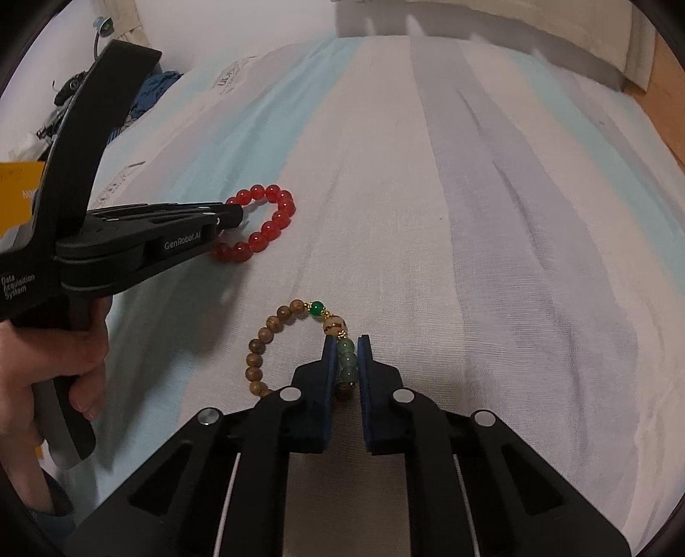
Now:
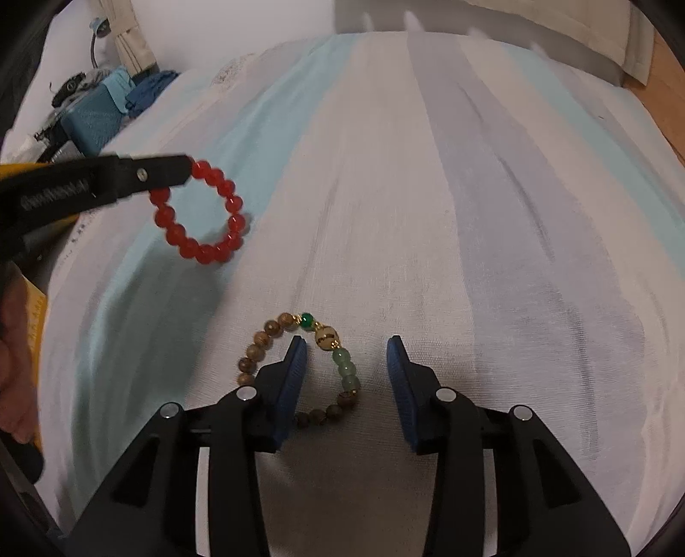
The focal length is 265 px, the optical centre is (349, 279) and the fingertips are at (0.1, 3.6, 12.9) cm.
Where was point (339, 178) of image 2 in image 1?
[338, 181]
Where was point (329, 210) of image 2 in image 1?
[328, 211]
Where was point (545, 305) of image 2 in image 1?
[538, 312]
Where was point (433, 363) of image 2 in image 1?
[426, 365]
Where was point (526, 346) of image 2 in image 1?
[519, 352]
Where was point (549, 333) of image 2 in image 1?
[542, 341]
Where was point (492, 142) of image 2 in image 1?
[490, 149]
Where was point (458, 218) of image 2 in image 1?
[452, 224]
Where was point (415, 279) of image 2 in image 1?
[408, 283]
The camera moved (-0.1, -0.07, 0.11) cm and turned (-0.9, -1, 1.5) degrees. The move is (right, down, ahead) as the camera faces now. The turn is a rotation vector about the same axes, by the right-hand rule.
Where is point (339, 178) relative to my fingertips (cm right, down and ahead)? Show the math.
Match in image 1: (338, 181)
Lens distortion: small
Without the rotation = (338, 181) rotated by (0.9, 1, -1.5) degrees = (340, 177)
Shift in x = 340 - 339 = 1 px, too small to triangulate
Depth by eye ≈ 20.6 cm
Right of the camera ≈ -0.9 cm
Down from the camera ≈ -8.3 cm
From the fingertips = (right, down, depth) - fingertips = (-0.9, -8.3, 20.6) - (0.1, 3.6, 12.9) = (-1.0, -11.9, 7.7) cm
Between the fingers? no
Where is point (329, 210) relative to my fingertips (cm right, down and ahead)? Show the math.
Match in image 1: (328, 211)
Lens distortion: small
Without the rotation = (328, 211) rotated by (0.9, 1, -1.5) degrees = (331, 207)
Shift in y = 207 - 210 = -3 px, too small to triangulate
Depth by eye ≈ 18.4 cm
Right of the camera = (x - centre x) × depth / focal length = (329 - 349) × 18.4 / 265 = -1.4 cm
Down from the camera = (y - centre y) × depth / focal length = (210 - 279) × 18.4 / 265 = -4.8 cm
From the fingertips = (right, down, depth) - fingertips = (-1.4, -4.8, 18.4) - (0.1, 3.6, 12.9) = (-1.5, -8.4, 5.5) cm
Between the fingers? no
